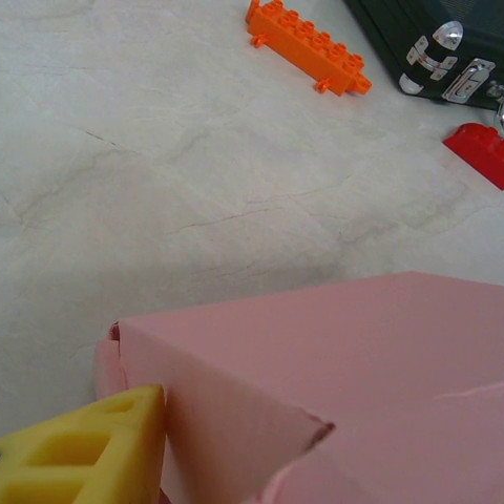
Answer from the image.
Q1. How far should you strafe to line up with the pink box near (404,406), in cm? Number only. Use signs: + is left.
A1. -2.8

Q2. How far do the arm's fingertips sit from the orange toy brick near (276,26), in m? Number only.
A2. 0.320

